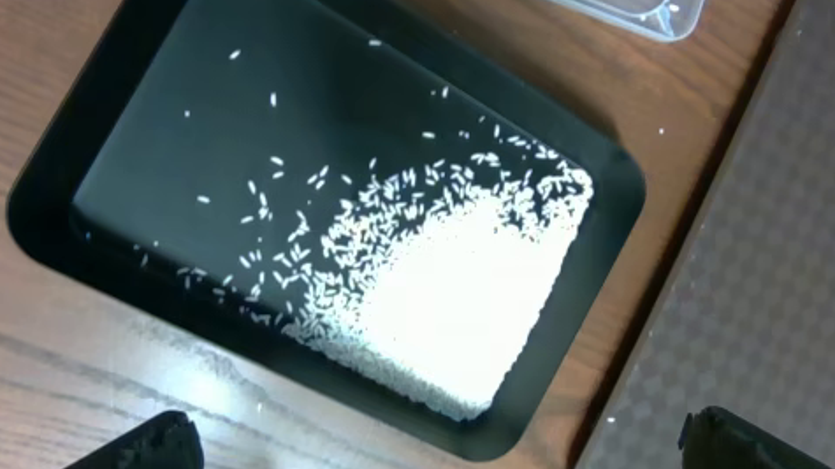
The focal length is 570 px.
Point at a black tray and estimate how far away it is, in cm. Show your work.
Pixel: (123, 269)
Opposite edges: (90, 58), (582, 317)
Apparent size = √((582 - 90)² + (317 - 58)²) = 556 px
Real size ≈ 30.0 cm
Depth = focal length × real size / apparent size = 570 × 30.0 / 556 = 30.8 cm
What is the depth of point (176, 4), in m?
0.29
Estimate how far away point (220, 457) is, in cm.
31.3
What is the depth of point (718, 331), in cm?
37.2
